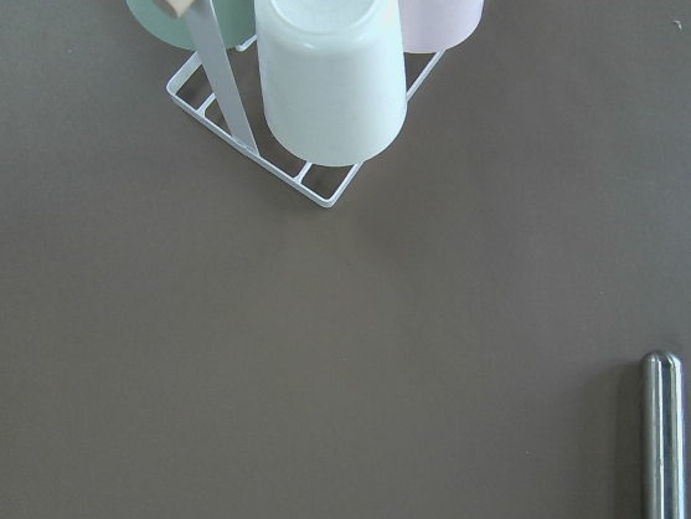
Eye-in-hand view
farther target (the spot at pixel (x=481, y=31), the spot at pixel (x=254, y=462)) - The spot at pixel (x=481, y=31)
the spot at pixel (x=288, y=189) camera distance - 38.4 cm
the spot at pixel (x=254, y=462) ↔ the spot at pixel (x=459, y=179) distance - 22.4 cm
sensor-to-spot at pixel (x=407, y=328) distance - 36.8 cm
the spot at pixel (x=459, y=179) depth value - 38.8 cm
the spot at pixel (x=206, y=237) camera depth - 37.6 cm
